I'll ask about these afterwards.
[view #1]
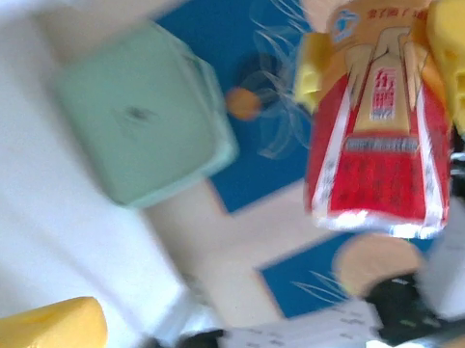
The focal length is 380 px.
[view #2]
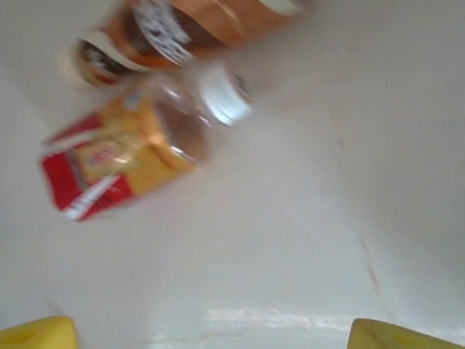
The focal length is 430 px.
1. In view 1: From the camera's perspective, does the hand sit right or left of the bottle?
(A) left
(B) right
A
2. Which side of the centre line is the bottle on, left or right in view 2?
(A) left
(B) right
A
